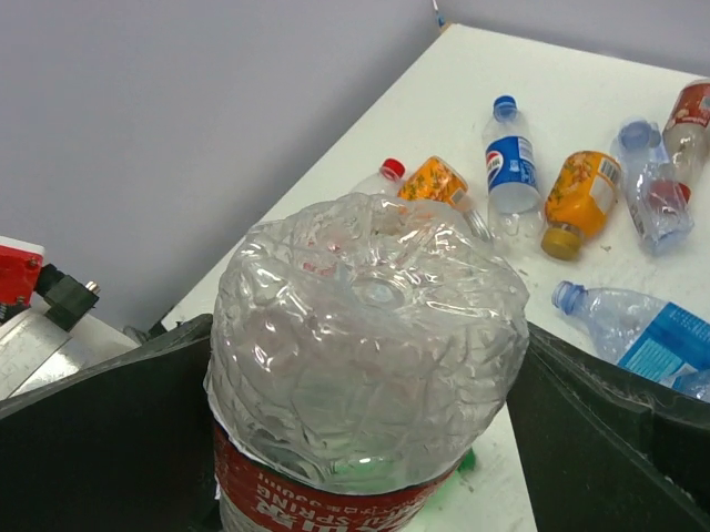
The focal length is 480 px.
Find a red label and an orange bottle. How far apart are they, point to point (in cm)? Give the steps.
Red label: at (699, 96), depth ~ 51.2 cm
Orange bottle: at (581, 198), depth ~ 50.8 cm
Offset across the image ~ 17.1 cm
Depth offset = 51.2 - 50.8 = 0.4 cm
Straight-line distance = sqrt(offset across the image**2 + depth offset**2) = sqrt(17.1**2 + 0.4**2) = 17.1 cm
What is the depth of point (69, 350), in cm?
15.3
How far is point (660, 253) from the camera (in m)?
0.50
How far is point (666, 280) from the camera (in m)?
0.49
